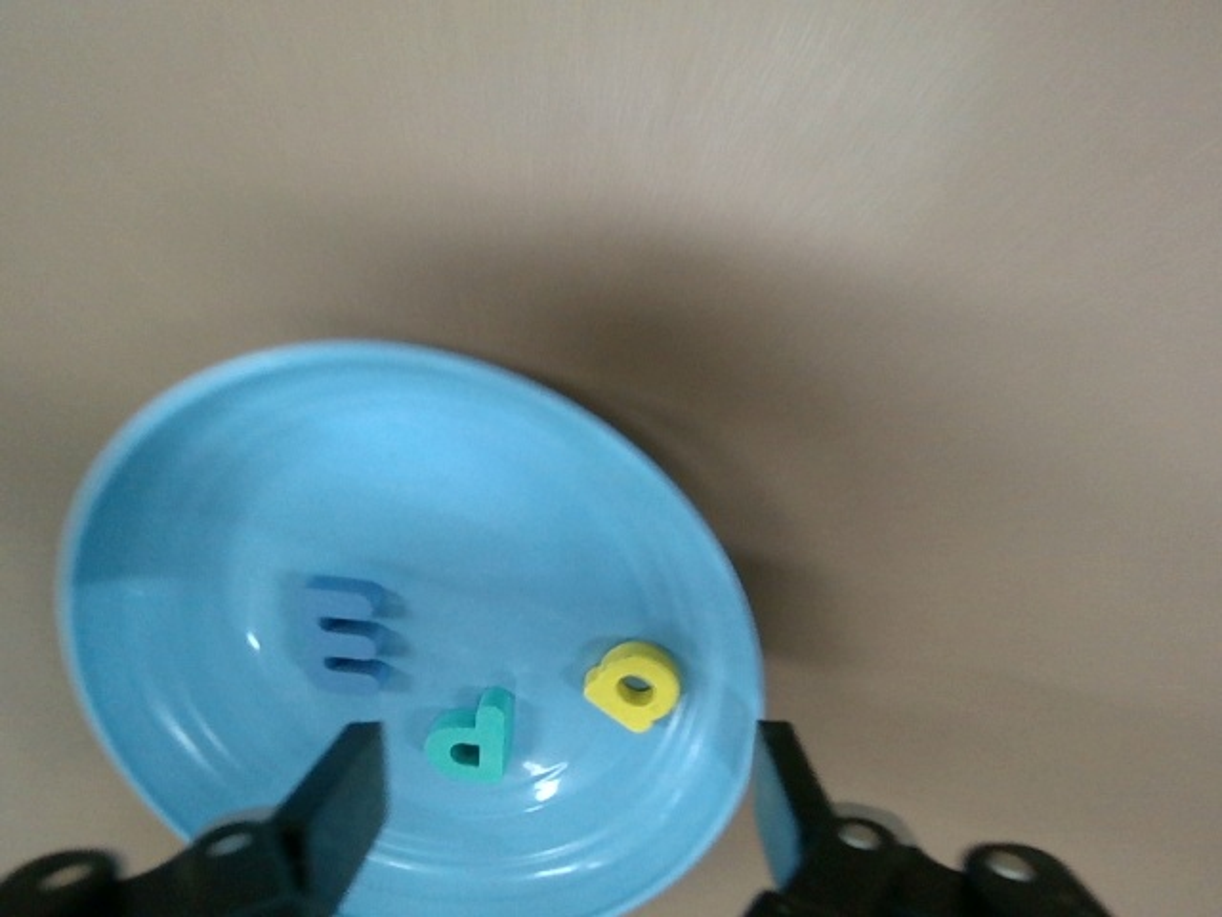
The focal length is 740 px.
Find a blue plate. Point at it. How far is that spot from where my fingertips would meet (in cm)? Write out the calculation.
Where the fingertips would meet: pixel (570, 746), depth ~ 16.4 cm
Blue plate: pixel (524, 543), depth ~ 21.4 cm
Forward = object depth - fingertip depth = 21.4 - 16.4 = 5.0 cm
Right of the fingertips ~ -1.6 cm
Down from the fingertips ~ -4.0 cm
Straight-line distance = sqrt(forward**2 + right**2 + down**2) = sqrt(5.0**2 + (-1.6)**2 + (-4.0)**2) = 6.6 cm
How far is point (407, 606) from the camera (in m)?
0.23
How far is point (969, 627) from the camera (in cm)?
21.7
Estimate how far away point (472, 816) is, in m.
0.25
